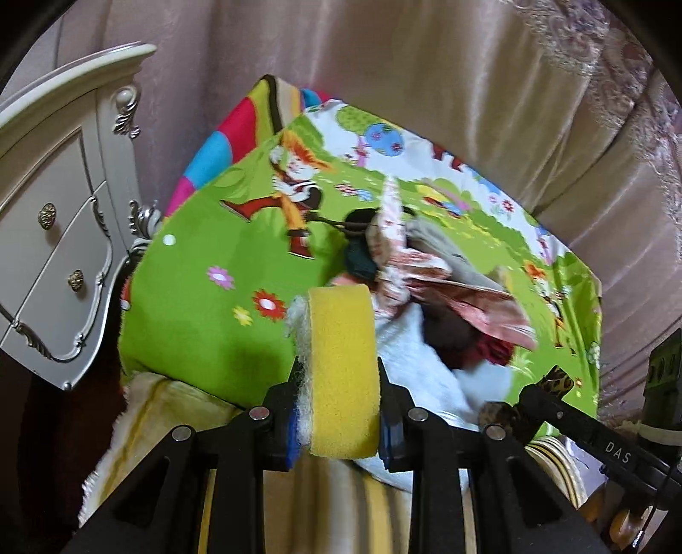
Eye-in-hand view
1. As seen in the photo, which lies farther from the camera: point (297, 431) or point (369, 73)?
point (369, 73)
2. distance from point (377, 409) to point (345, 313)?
roughly 1.4 inches
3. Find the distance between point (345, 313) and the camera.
roughly 3.6 inches
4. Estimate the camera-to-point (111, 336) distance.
roughly 12.0 inches
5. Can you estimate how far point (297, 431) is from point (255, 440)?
roughly 0.6 inches
